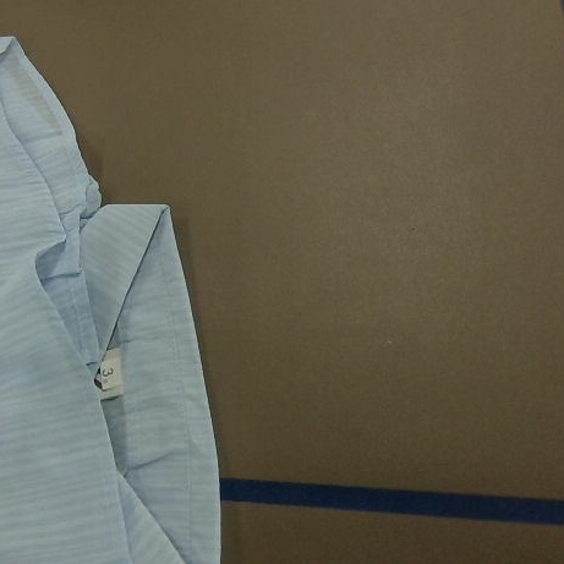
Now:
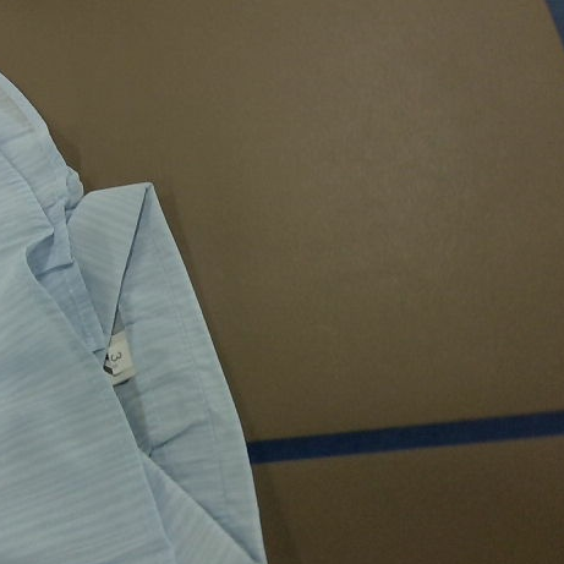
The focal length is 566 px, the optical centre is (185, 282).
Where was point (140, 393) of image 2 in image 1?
[125, 412]
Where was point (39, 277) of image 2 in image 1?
[45, 281]
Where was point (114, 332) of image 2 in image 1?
[109, 347]
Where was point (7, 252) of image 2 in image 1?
[18, 251]
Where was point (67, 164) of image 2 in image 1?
[89, 173]
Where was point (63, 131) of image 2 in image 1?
[89, 139]
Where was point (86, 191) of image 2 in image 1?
[103, 203]
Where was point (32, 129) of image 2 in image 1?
[60, 131]
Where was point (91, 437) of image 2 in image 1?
[71, 447]
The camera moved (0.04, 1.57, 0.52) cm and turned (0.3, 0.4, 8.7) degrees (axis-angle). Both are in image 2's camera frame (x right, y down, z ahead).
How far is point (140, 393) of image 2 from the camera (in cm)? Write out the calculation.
Match in image 1: (125, 412)
Lens distortion: small
Without the rotation = (125, 412) rotated by (-0.3, -0.4, -8.7) degrees = (142, 423)
Parallax in y = 423 − 393 = 30 px
Pixels from centre = 423 − 282 = 141 px
Depth = (focal length × move down − pixels from centre × move ahead) ÷ parallax = (566 × 1.57 − 141 × 0.52) ÷ 30 = (888.62 − 73.32) ÷ 30 = 815.3 ÷ 30 = 27.2 cm
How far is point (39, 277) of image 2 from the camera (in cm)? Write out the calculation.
Match in image 1: (45, 281)
Lens distortion: small
Without the rotation = (45, 281) rotated by (-0.3, -0.4, -8.7) degrees = (42, 305)
Parallax in y = 305 − 277 = 28 px
Pixels from centre = 305 − 282 = 23 px
Depth = (focal length × move down − pixels from centre × move ahead) ÷ parallax = (566 × 1.57 − 23 × 0.52) ÷ 28 = (888.62 − 11.96) ÷ 28 = 876.66 ÷ 28 = 31.3 cm
